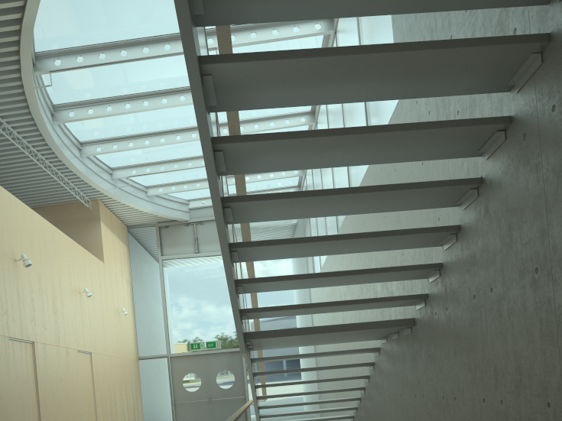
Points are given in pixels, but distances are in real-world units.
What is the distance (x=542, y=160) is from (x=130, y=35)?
7.55m

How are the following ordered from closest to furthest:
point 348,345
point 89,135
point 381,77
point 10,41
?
point 381,77 < point 10,41 < point 348,345 < point 89,135

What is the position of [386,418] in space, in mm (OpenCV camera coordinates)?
(1224, 2355, 7181)

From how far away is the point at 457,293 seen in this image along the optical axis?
4410 millimetres

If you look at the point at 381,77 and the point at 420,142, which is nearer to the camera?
the point at 381,77

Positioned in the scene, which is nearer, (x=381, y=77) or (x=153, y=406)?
(x=381, y=77)

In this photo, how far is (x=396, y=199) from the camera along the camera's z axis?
4065mm

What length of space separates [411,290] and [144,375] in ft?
41.6

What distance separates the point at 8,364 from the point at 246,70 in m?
6.82

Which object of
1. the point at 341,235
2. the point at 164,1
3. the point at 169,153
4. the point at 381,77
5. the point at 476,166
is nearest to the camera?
the point at 381,77

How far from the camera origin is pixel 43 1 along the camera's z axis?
8.60 meters

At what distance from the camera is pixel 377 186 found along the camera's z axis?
3.89m

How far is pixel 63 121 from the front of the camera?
1137cm

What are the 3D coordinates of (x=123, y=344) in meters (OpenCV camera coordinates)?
(-3.78, 3.15, 15.39)

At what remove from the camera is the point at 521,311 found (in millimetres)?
3330

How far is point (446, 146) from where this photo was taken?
3.73 metres

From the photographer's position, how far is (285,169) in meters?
3.86

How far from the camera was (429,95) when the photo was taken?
11.4ft

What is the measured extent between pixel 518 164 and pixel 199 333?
14644 millimetres

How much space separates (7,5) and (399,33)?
4278mm

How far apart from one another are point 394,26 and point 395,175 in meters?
1.21

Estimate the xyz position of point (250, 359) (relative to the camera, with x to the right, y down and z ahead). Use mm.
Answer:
(-349, 1643, 7158)

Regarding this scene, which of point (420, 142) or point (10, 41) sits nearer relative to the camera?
point (420, 142)
